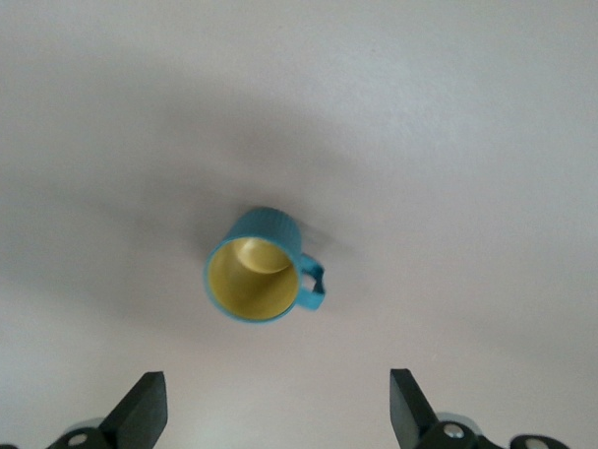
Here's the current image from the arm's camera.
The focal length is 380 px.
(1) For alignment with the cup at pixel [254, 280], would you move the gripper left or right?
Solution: Left
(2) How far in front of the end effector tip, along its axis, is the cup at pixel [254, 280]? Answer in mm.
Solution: Roughly 237 millimeters
